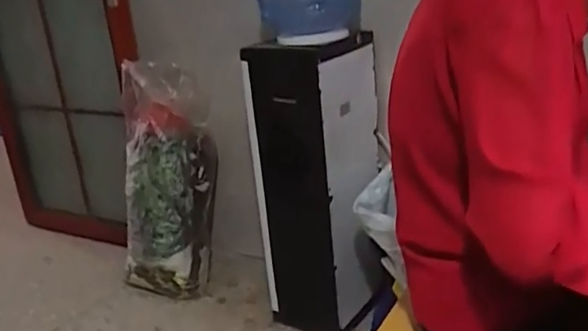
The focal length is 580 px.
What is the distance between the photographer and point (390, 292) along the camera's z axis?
4.662 ft

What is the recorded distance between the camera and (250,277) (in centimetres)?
196.3

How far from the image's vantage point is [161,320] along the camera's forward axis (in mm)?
1758

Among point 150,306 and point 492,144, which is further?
point 150,306

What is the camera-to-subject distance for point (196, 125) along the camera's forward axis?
5.805 ft

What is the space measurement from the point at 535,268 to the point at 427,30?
30.3 centimetres

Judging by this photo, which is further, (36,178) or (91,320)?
(36,178)

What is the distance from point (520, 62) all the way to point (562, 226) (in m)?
0.19

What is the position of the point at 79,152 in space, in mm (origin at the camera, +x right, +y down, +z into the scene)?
(-755, -44, 2047)

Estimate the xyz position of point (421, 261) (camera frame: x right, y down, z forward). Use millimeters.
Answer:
(165, 124, 750)

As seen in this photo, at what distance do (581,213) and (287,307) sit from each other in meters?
1.28

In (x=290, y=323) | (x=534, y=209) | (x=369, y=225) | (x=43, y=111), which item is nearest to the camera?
(x=534, y=209)

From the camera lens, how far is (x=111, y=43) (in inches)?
70.41

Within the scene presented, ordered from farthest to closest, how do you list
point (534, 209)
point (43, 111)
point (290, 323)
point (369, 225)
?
1. point (43, 111)
2. point (290, 323)
3. point (369, 225)
4. point (534, 209)

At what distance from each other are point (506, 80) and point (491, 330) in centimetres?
30.2

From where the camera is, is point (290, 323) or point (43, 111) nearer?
point (290, 323)

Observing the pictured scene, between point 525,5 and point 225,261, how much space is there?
5.108 ft

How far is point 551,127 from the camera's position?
74.0 centimetres

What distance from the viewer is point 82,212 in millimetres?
2084

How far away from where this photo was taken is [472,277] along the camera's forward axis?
0.68 meters

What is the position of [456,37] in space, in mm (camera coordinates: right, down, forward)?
(183, -144, 655)

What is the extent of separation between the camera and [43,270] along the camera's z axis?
2.13m

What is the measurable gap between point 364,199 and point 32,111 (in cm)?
139.1
